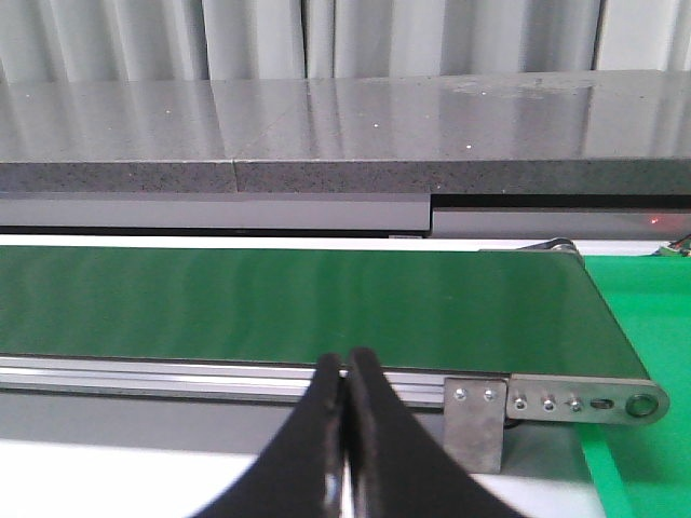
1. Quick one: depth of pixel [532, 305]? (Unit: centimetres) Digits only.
34.4
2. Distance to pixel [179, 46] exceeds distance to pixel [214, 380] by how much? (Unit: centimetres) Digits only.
72.2
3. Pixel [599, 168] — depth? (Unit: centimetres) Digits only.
53.5
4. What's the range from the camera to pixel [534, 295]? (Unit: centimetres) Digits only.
35.5
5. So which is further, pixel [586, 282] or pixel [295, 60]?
pixel [295, 60]
